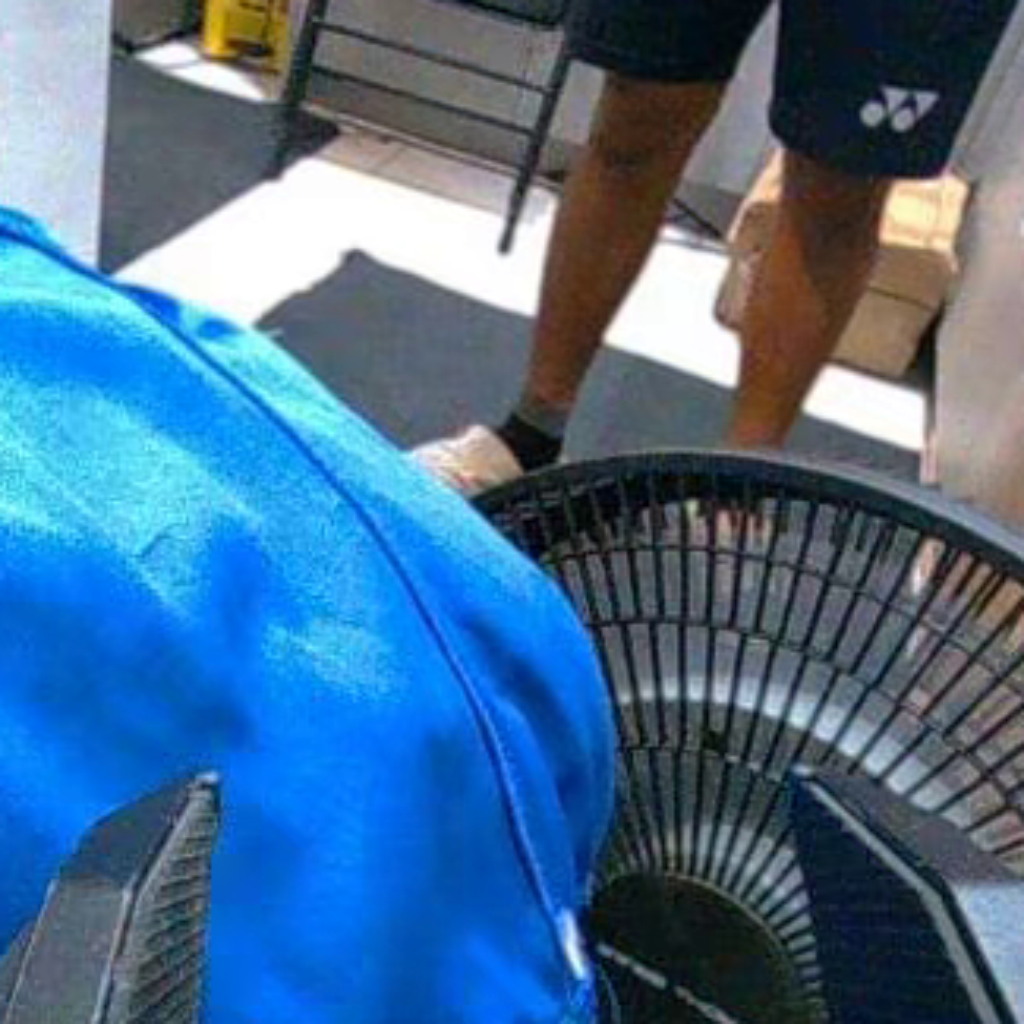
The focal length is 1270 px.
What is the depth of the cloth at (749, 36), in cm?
97.1
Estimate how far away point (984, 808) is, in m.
0.35
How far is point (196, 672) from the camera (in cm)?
16.6
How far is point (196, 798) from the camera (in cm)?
10.7
